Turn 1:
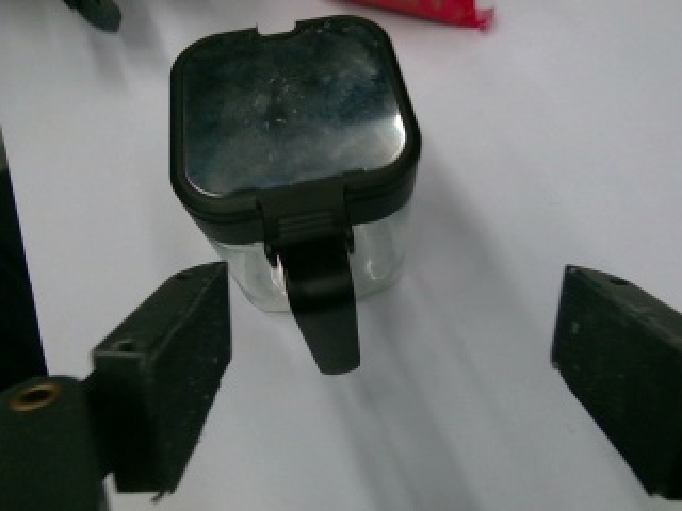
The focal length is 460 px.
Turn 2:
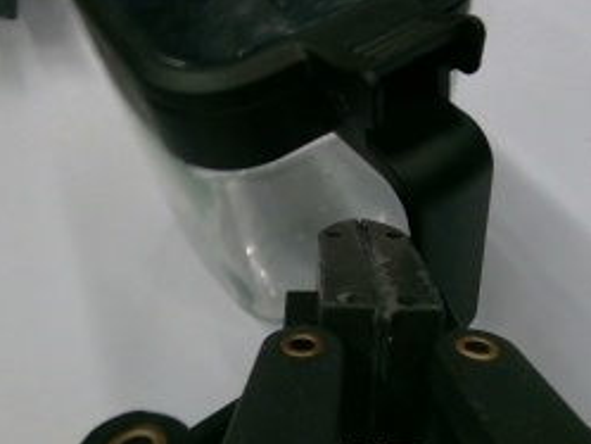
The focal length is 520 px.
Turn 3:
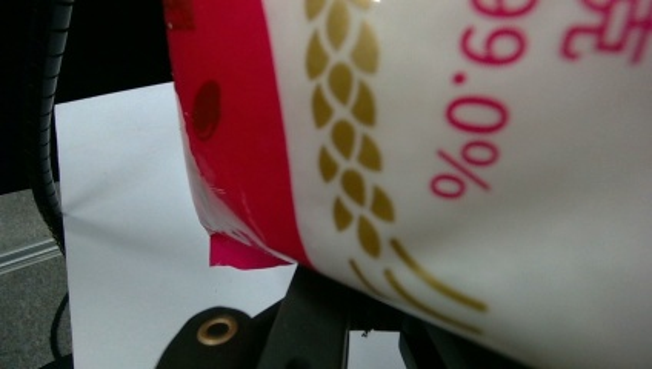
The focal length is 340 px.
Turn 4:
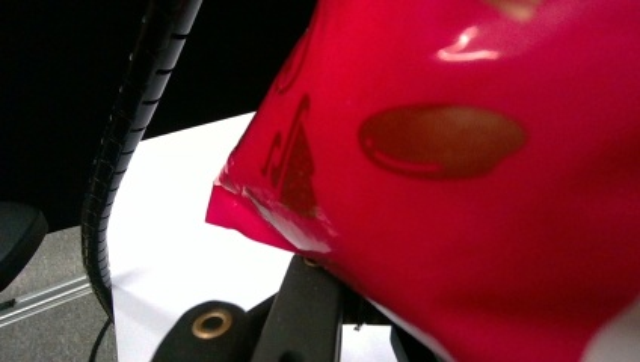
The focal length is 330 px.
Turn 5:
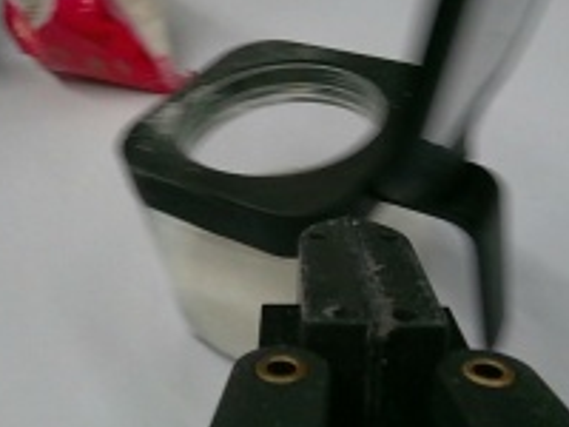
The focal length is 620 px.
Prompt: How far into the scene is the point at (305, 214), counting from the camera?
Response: approximately 13.9 centimetres

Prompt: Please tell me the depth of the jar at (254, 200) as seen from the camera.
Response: approximately 14.3 centimetres

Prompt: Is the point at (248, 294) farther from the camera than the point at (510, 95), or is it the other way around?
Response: the point at (510, 95)

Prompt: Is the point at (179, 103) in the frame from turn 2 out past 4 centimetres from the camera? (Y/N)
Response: Y

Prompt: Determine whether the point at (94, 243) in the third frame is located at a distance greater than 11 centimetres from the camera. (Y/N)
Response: Y

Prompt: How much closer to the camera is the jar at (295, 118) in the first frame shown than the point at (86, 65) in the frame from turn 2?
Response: 10.5 centimetres

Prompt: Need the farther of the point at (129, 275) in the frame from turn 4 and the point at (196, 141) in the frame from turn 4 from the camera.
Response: the point at (196, 141) in the frame from turn 4

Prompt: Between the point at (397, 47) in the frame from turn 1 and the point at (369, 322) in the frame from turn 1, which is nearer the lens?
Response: the point at (369, 322) in the frame from turn 1

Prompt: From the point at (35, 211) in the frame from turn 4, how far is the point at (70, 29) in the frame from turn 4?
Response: approximately 49.4 centimetres

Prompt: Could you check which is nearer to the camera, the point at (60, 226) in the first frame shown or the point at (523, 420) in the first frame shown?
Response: the point at (523, 420) in the first frame shown

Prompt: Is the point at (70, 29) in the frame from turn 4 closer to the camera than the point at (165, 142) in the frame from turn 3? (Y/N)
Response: N

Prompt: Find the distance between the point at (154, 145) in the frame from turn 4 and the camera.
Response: approximately 35.7 centimetres

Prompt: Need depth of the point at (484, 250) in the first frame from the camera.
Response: approximately 21.4 centimetres

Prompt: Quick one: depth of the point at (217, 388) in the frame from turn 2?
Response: approximately 14.2 centimetres

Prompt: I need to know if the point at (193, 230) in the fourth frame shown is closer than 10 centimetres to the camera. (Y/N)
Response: N

